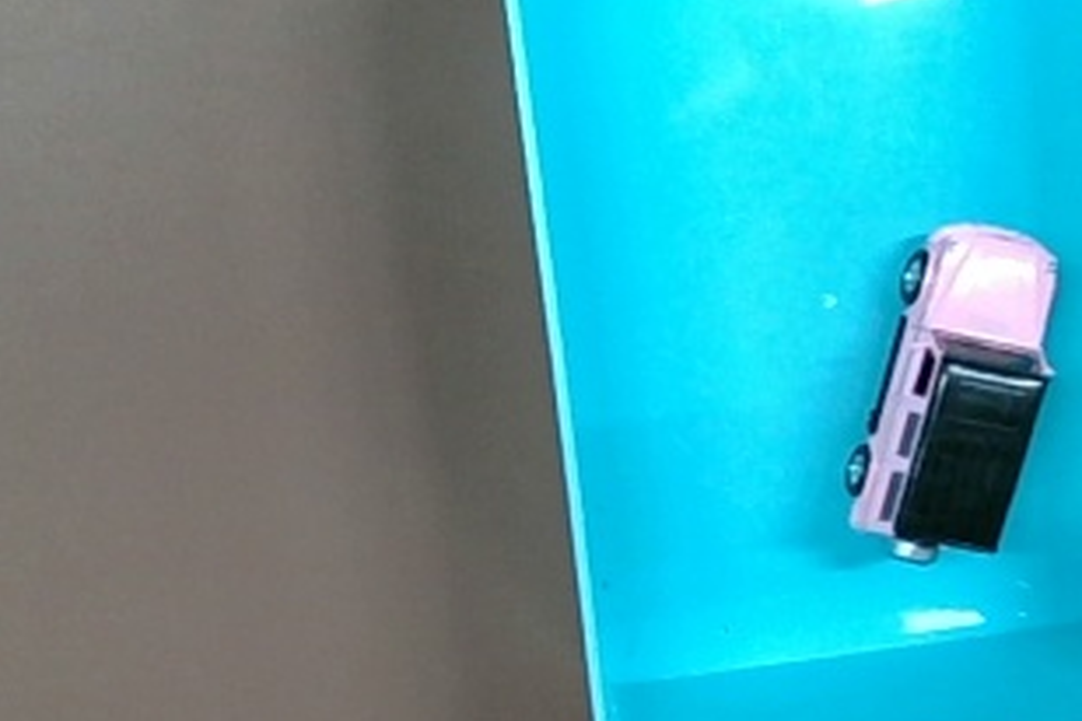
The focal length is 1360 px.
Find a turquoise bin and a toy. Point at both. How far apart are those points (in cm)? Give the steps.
Turquoise bin: pixel (814, 40), depth ≈ 52.4 cm
Toy: pixel (936, 467), depth ≈ 51.0 cm
Offset across the image ≈ 17.2 cm
Depth offset = 52.4 - 51.0 = 1.4 cm
Straight-line distance = √(offset across the image² + depth offset²) = √(17.2² + 1.4²) = 17.3 cm
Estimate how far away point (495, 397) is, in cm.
55.4
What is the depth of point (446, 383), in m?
0.553
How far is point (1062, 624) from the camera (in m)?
0.571
